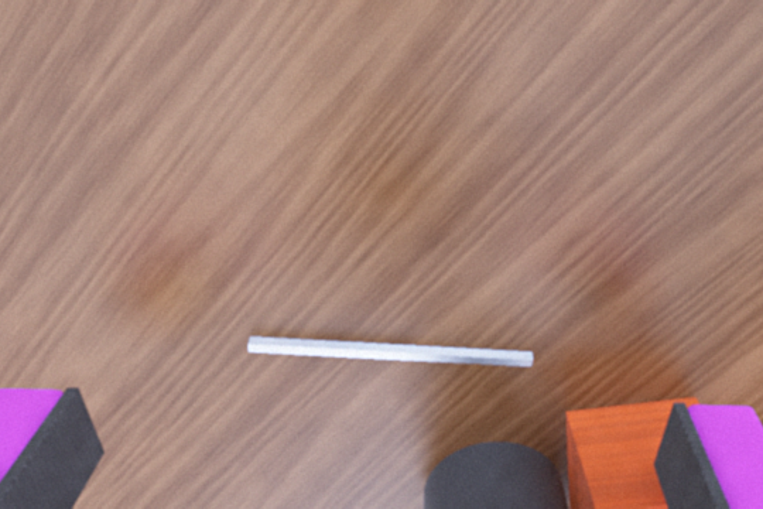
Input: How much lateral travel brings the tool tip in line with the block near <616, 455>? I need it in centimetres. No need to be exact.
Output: right 5
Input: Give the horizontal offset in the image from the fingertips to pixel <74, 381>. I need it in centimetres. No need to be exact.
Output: left 7
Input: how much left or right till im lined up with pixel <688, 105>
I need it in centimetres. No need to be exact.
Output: right 6
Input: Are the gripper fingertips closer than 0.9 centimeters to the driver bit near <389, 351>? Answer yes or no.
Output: no
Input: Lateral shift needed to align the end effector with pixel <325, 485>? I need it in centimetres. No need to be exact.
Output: left 2
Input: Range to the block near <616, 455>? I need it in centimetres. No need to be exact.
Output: 14
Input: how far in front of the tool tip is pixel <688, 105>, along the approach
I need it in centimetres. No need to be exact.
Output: 3
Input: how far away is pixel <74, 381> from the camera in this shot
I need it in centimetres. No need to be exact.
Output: 14
